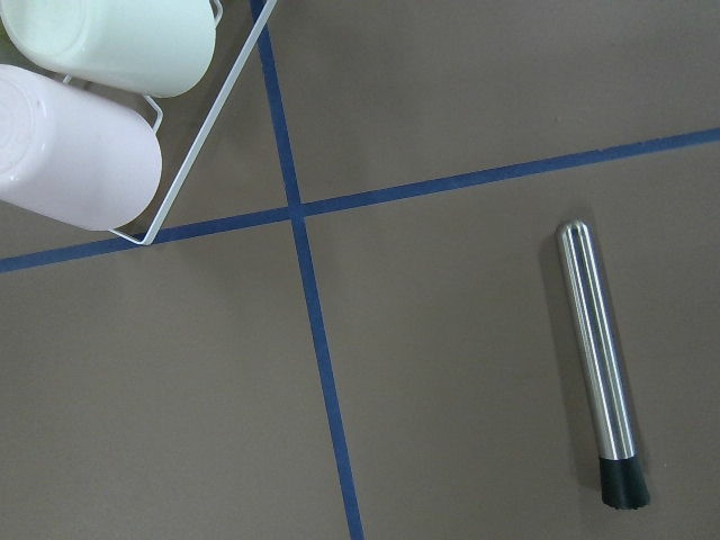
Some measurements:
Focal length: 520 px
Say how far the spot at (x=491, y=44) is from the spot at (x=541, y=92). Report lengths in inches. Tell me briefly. Roughly 2.1 inches.
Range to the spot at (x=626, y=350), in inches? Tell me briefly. Estimated at 15.6 inches.
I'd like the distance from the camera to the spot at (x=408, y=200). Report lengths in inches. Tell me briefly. About 15.4 inches.
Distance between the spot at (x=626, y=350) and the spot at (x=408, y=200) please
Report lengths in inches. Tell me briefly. Looks like 7.9 inches.
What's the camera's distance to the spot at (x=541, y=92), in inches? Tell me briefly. Roughly 15.4 inches.
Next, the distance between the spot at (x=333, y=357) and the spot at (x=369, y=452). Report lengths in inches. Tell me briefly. It comes to 3.0 inches.
